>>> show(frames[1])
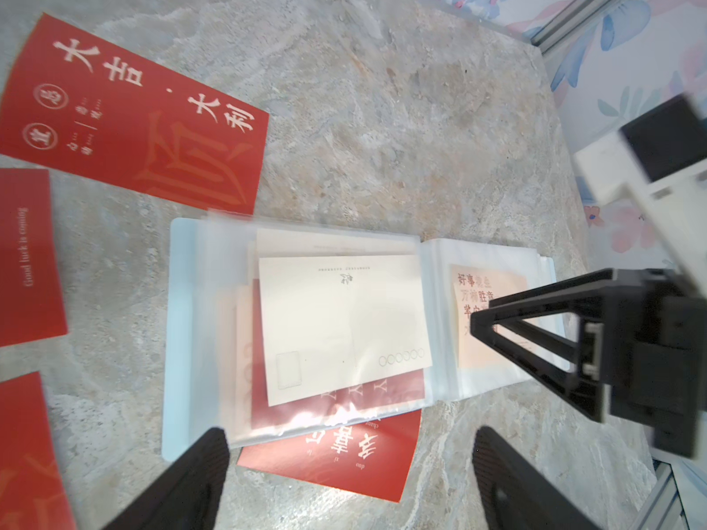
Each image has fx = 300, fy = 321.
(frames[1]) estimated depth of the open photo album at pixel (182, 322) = 0.194 m
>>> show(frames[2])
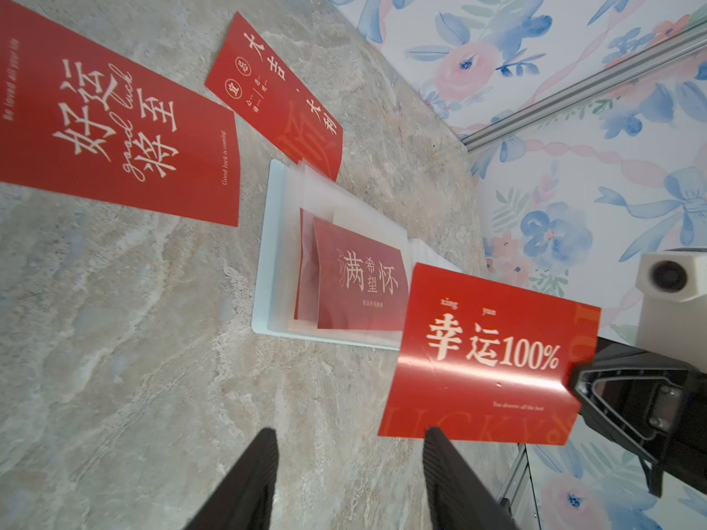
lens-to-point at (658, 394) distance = 0.198 m
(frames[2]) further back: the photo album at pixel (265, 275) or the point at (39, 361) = the photo album at pixel (265, 275)
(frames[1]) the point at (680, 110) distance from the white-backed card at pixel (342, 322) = 0.210 m
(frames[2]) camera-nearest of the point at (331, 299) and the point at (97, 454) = the point at (97, 454)
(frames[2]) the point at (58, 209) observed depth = 0.151 m
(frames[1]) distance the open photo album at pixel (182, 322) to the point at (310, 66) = 0.239 m
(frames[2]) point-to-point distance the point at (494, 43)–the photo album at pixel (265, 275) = 0.575 m
